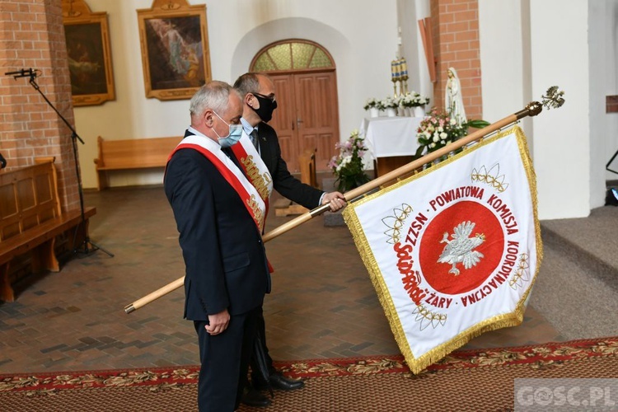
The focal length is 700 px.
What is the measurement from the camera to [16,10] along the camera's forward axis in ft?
26.0

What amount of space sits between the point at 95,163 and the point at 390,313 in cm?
1205

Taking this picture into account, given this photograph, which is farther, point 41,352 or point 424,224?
point 41,352

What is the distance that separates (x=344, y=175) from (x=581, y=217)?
3.46 meters

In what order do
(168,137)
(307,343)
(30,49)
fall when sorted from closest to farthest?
1. (307,343)
2. (30,49)
3. (168,137)

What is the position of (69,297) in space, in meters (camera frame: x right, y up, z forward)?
(-2.27, -0.86, 6.61)

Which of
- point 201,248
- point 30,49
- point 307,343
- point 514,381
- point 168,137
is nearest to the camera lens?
point 201,248

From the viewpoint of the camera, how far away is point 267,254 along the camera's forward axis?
312 inches

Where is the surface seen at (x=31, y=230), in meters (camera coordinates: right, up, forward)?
(-2.93, -0.26, 7.36)

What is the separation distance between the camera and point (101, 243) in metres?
9.07

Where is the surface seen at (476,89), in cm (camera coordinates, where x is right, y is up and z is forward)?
(221, 154, 920)

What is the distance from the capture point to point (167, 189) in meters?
3.10

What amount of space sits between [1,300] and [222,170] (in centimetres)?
434

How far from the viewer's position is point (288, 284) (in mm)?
6543

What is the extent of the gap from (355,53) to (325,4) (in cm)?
122

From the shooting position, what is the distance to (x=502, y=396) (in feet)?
12.3

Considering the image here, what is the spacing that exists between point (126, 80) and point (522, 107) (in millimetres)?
9171

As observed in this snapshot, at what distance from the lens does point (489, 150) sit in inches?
162

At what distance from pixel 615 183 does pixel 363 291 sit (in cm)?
480

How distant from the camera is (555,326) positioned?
16.0 feet

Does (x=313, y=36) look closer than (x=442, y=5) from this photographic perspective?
No

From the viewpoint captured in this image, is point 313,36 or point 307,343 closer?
point 307,343

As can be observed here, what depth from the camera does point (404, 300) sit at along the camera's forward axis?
392 cm
